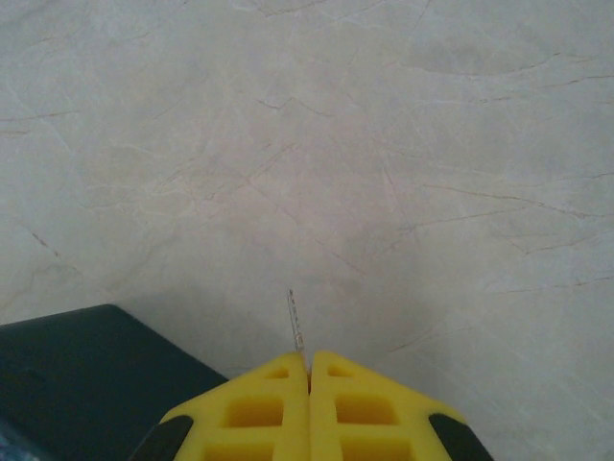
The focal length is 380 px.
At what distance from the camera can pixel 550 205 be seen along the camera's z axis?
0.435 ft

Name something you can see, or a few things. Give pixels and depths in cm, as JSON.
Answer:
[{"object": "marble-look table", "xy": [432, 144], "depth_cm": 14.1}, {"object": "box", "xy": [86, 370], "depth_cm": 11.1}, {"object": "key", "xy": [295, 323], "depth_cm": 14.6}]

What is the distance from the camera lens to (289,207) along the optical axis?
151 mm

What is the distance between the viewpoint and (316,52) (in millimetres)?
151

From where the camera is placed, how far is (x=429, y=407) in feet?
0.21

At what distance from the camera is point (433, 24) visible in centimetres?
14.3

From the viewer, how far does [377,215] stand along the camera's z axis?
0.14 m

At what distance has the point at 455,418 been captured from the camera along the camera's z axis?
0.205 feet

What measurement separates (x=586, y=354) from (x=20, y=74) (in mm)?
265

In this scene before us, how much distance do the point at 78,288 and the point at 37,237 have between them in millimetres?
32

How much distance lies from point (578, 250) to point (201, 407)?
13.3 centimetres

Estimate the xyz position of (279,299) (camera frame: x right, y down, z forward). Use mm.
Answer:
(-9, 27, 150)

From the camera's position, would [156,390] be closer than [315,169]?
Yes

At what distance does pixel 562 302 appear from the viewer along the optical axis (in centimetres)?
13.0

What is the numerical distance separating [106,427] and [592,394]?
0.499ft

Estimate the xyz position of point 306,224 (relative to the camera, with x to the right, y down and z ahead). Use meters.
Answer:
(0.002, -0.003, 0.149)

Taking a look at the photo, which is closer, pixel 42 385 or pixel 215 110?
pixel 42 385

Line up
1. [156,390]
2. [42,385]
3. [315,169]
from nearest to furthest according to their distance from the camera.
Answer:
1. [42,385]
2. [156,390]
3. [315,169]
